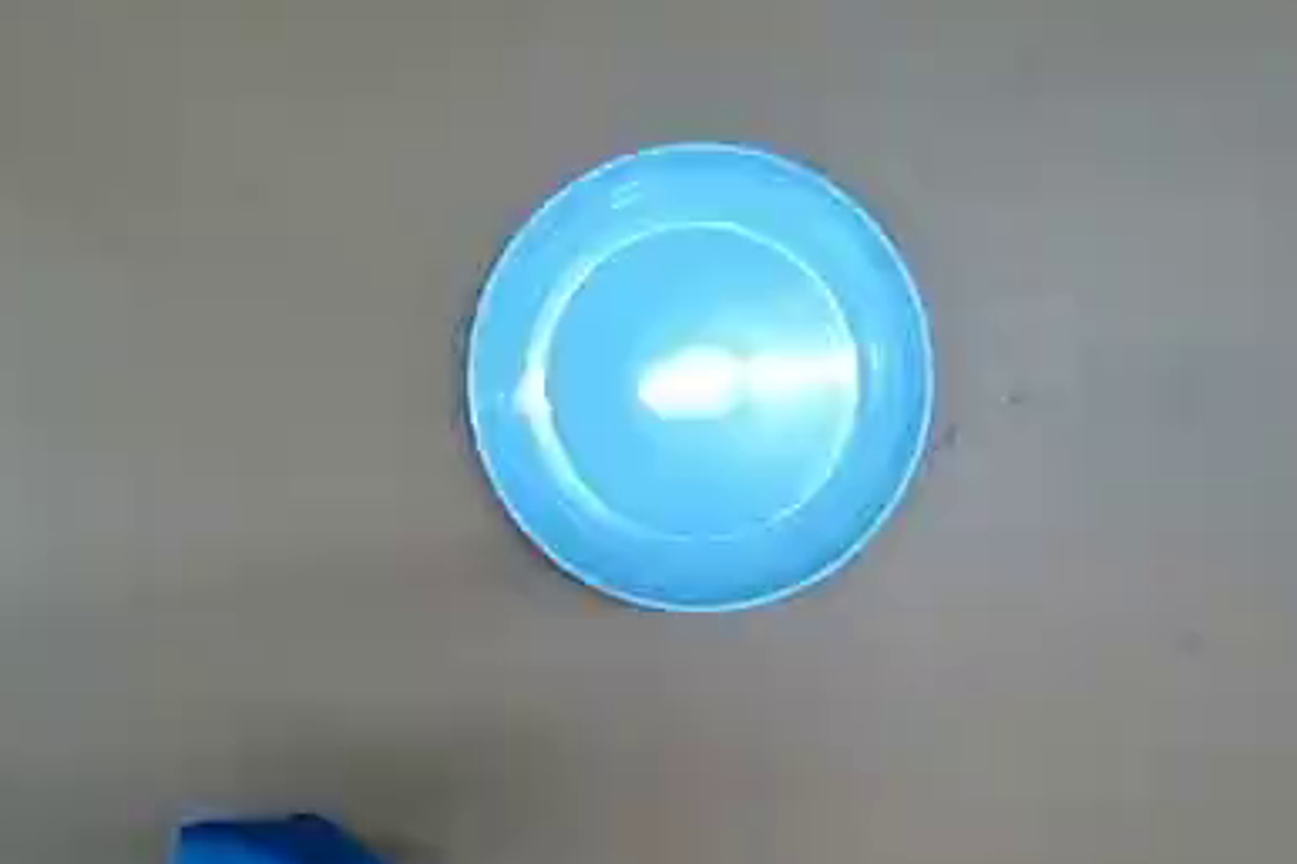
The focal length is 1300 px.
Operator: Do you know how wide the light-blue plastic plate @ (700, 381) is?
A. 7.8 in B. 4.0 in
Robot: A.
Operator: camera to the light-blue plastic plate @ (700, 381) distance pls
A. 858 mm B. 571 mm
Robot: B.
